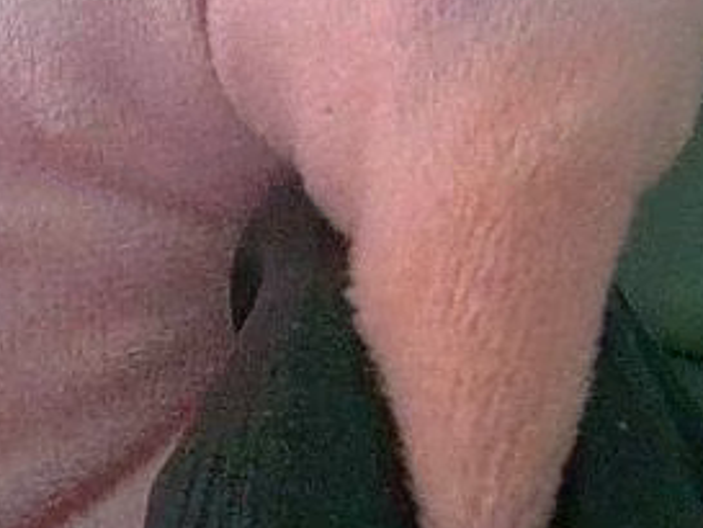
Subtracting the depth of point (403, 142) from that of point (52, 70) gives 29 mm.
Seen from the camera, point (384, 212) lies at a depth of 67 mm.
Point (464, 423) is at a depth of 63 mm.
From where the picture was taken, point (431, 418) is about 64 mm away.
The z-distance from the camera to point (433, 117) is 65 mm.
Measured from the camera, point (567, 320) is 63 mm away.
distance from point (567, 320) to point (433, 117) is roughly 15 mm
